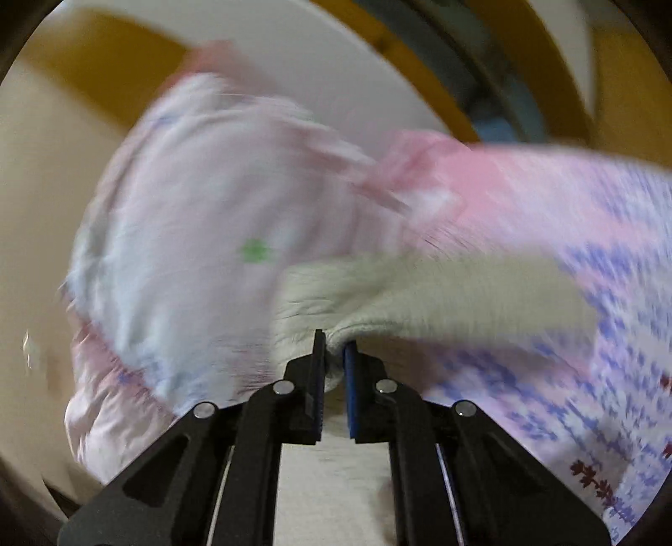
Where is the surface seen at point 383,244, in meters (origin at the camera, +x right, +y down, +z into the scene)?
(0.050, -0.031, 0.268)

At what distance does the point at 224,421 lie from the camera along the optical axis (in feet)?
0.21

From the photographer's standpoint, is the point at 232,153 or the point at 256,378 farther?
the point at 256,378

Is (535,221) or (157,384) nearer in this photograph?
(535,221)

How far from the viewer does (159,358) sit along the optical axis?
24.1 centimetres

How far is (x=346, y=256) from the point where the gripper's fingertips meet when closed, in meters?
0.13

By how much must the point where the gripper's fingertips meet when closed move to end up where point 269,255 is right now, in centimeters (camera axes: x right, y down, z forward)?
(-5.9, -5.3, 9.2)

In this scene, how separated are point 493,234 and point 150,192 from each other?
327mm

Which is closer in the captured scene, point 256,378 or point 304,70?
point 256,378

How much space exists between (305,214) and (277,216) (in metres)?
0.03

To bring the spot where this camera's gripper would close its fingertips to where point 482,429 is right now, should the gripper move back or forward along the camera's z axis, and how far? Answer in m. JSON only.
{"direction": "back", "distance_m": 0.075}

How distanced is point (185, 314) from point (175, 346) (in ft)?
0.15

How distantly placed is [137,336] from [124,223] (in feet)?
0.44

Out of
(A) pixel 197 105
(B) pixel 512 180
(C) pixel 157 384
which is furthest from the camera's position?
(C) pixel 157 384

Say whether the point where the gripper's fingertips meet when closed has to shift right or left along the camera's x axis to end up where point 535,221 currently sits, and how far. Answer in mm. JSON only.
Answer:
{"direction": "right", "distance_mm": 153}

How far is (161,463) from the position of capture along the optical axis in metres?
0.04

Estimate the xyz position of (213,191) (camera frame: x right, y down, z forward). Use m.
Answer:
(-0.112, -0.077, 0.210)

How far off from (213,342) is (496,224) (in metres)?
0.28

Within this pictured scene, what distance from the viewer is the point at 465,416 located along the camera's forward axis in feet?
0.20

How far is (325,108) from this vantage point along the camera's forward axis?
13.52 inches

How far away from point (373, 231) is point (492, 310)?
16.4 centimetres

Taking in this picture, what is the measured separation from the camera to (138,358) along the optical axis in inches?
9.81

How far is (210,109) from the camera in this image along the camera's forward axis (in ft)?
0.72

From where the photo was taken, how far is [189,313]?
0.22 m

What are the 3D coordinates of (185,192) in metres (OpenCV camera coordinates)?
(-0.144, -0.079, 0.207)

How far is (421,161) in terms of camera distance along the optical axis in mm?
339

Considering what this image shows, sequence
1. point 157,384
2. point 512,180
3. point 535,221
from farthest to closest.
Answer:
point 157,384
point 512,180
point 535,221
